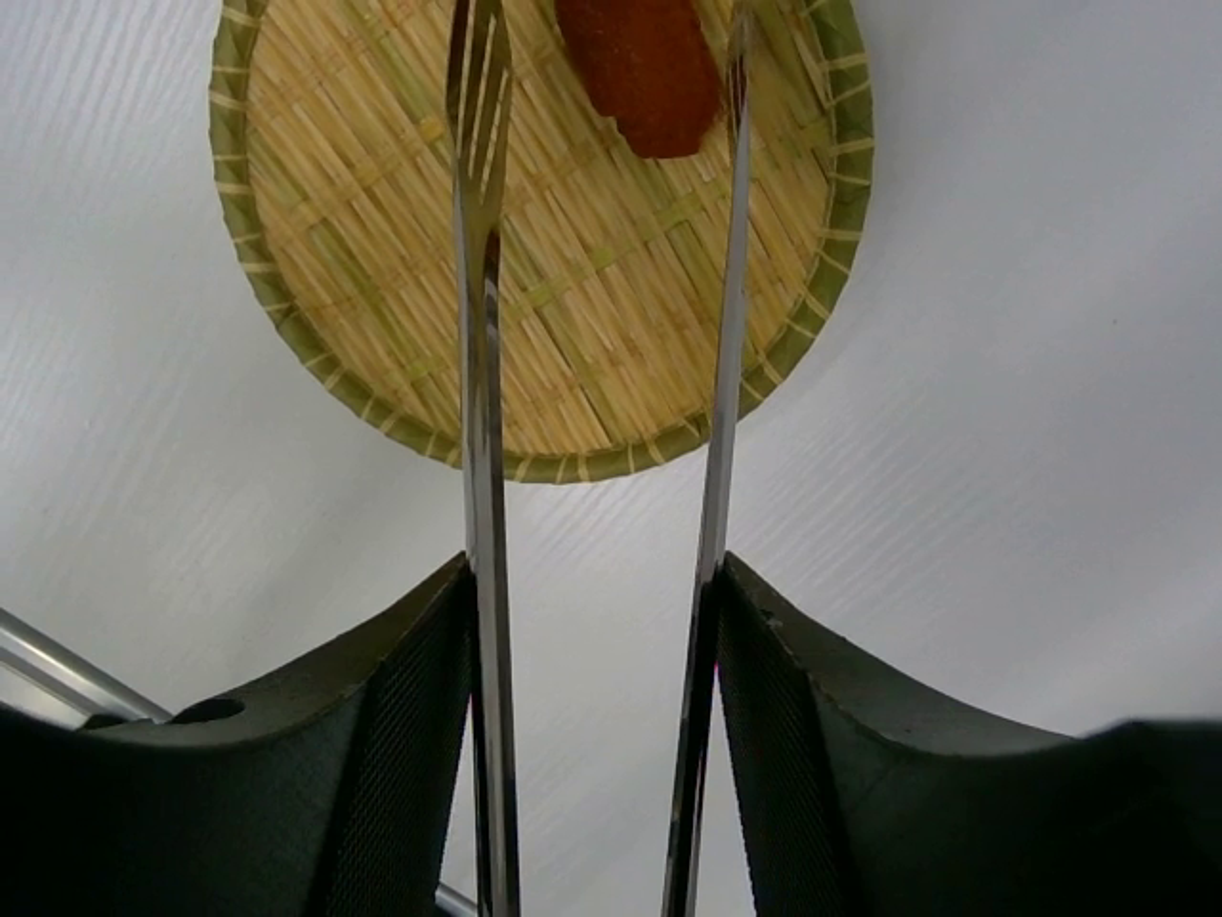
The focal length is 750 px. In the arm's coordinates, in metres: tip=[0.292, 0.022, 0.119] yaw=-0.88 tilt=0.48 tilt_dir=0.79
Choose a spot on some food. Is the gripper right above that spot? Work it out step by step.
Food: at (642, 58)
Where the gripper would land: (610, 415)
Error right in the image ≈ 0.007 m
Error up in the image ≈ 0.098 m
Image right, in the arm's axes = (cos(yaw), sin(yaw)) = (cos(-0.88), sin(-0.88)) = (0.637, -0.771)
Image up, in the arm's axes = (-sin(yaw), cos(yaw)) = (0.771, 0.637)
Move = error right * image right + error up * image up = 0.007 * (0.637, -0.771) + 0.098 * (0.771, 0.637) = (0.080, 0.057) m
Target = tip + move = (0.292, 0.022) + (0.080, 0.057) = (0.372, 0.079) m
Length of the move = sqrt(0.080^2 + 0.057^2) = 0.098 m
Lined up (within 0.02 m)? 0.098 >= 0.02, so no
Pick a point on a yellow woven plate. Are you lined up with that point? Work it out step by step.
Yellow woven plate: at (329, 134)
Where the gripper would land: (610, 415)
Error right in the image ≈ -0.080 m
Error up in the image ≈ 0.079 m
Image right, in the arm's axes = (cos(yaw), sin(yaw)) = (cos(-0.88), sin(-0.88)) = (0.637, -0.771)
Image up, in the arm's axes = (-sin(yaw), cos(yaw)) = (0.771, 0.637)
Move = error right * image right + error up * image up = -0.080 * (0.637, -0.771) + 0.079 * (0.771, 0.637) = (0.010, 0.112) m
Target = tip + move = (0.292, 0.022) + (0.010, 0.112) = (0.302, 0.134) m
Length of the move = sqrt(0.010^2 + 0.112^2) = 0.112 m
Lined up (within 0.02 m)? 0.112 >= 0.02, so no
